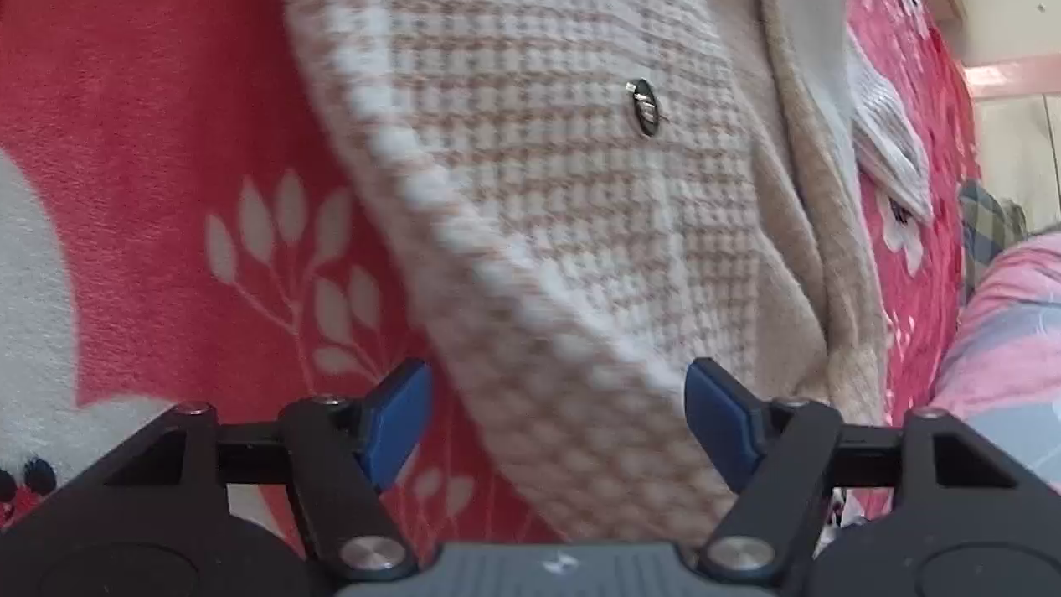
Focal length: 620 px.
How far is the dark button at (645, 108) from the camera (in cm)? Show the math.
Actual size ≈ 2.8 cm
Edges: (637, 79), (654, 137)
Apparent size = √((654 - 637)² + (137 - 79)²) = 60 px
Distance = focal length · actual size / apparent size = 620 · 2.8 / 60 = 28.9 cm
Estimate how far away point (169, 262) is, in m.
0.15
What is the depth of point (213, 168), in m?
0.17
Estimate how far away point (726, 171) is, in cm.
32.6
